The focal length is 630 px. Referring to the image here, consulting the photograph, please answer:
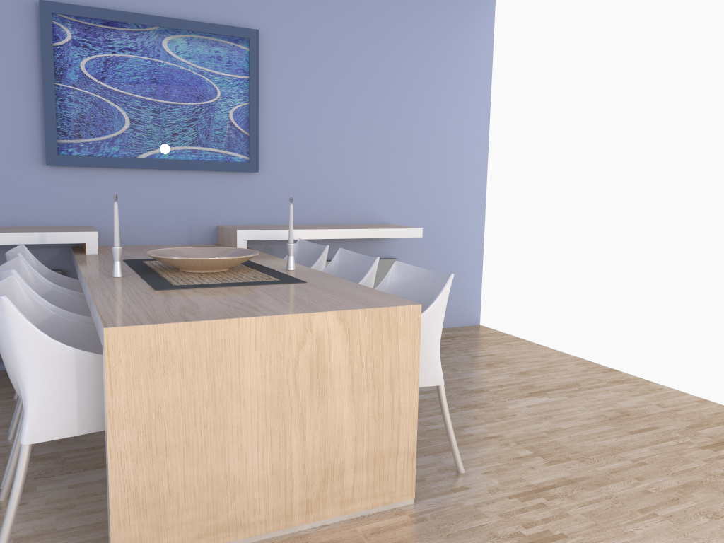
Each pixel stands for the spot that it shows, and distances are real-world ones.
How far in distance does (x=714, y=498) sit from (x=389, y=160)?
10.0 ft

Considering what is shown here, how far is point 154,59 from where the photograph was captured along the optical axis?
3760 mm

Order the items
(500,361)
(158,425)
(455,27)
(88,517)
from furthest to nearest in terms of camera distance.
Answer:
(455,27) → (500,361) → (88,517) → (158,425)

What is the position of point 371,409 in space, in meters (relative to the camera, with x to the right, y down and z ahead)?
(0.03, 0.46, 2.09)

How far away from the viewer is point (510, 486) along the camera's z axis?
7.76 feet

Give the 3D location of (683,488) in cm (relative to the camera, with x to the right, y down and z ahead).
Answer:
(122, 83, 239)

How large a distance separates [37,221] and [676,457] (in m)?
3.55

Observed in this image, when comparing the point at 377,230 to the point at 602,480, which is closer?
the point at 602,480

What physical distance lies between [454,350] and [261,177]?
69.8 inches

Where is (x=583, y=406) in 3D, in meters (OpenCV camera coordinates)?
(1.16, 0.70, 3.28)

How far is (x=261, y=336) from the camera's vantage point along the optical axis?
1885 millimetres

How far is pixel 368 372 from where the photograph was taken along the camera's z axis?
207cm

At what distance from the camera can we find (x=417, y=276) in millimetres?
2669

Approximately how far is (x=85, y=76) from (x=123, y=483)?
8.82ft

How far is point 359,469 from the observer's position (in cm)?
210

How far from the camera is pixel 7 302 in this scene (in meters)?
1.71

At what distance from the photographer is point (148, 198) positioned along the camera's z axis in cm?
391

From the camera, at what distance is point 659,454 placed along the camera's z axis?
2.69m

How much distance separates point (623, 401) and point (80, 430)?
107 inches

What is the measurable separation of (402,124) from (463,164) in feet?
2.04

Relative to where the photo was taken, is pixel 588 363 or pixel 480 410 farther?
pixel 588 363

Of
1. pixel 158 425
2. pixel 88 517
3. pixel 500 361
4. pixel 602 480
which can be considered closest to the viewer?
pixel 158 425

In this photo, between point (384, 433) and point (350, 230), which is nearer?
point (384, 433)
